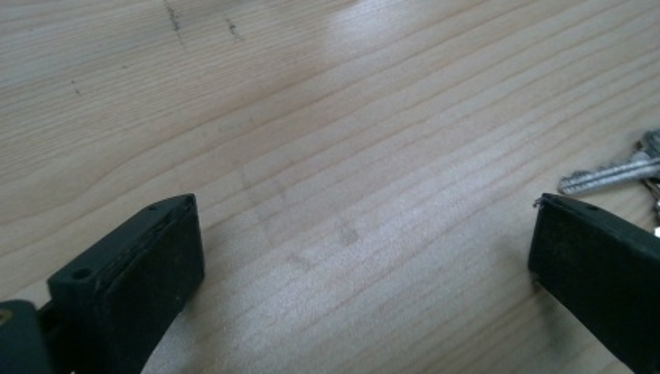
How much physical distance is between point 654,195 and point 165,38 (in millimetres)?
182

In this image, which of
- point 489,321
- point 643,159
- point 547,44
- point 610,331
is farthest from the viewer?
point 547,44

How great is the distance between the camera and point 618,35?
0.137m

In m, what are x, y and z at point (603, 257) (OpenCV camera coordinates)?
(0.053, 0.014, 0.065)

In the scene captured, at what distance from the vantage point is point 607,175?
0.352 ft

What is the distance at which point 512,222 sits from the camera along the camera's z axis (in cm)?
10.1

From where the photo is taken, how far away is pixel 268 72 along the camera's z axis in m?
0.128

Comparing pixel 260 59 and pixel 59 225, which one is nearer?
pixel 59 225

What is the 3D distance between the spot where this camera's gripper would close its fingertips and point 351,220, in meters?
0.013

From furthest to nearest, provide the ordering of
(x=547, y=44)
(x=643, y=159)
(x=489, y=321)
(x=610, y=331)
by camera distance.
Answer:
(x=547, y=44) > (x=643, y=159) > (x=489, y=321) > (x=610, y=331)

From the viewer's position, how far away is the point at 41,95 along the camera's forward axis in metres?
0.123

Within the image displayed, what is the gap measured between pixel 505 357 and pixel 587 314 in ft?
0.079

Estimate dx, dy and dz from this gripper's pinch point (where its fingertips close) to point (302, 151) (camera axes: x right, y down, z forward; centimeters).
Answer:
(-1.9, -1.9, -0.2)

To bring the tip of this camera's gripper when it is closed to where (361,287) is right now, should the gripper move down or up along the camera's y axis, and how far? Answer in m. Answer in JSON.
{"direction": "down", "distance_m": 0.020}

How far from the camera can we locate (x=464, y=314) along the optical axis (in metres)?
0.089

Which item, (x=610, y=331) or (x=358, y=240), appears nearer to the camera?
(x=610, y=331)

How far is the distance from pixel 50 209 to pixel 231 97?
0.218ft

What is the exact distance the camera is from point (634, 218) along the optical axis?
0.101 meters

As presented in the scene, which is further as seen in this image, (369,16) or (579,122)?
(369,16)

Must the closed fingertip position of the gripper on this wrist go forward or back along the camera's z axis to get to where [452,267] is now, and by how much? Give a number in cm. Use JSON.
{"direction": "back", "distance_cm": 1.9}

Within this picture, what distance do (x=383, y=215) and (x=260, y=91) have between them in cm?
6.4

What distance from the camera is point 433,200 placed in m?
0.104

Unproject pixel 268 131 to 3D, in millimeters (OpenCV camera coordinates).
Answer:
(-21, -19, 116)

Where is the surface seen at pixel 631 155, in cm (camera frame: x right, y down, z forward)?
(10.0, -1.1, 11.2)

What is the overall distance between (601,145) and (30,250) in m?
0.182

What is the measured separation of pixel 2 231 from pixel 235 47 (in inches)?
3.83

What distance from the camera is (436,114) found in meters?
0.119
